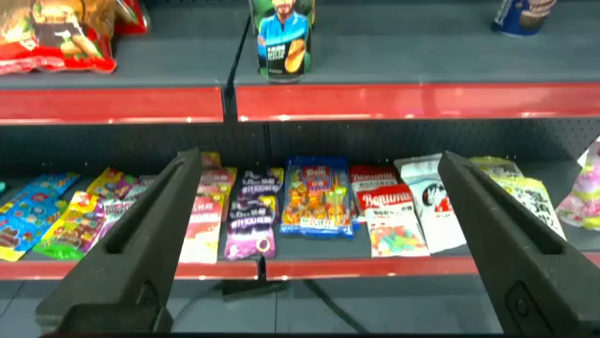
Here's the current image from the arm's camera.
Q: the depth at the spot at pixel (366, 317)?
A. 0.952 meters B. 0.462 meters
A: A
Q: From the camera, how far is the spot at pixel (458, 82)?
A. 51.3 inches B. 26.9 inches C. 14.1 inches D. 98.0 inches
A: C
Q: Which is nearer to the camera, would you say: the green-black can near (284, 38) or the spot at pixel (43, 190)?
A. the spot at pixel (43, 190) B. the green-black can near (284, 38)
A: B
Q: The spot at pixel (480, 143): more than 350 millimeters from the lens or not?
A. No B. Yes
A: B
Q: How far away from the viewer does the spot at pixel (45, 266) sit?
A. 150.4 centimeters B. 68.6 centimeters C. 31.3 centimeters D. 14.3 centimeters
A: B
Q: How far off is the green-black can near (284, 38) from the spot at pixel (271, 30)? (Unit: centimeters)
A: 1.6 centimeters.
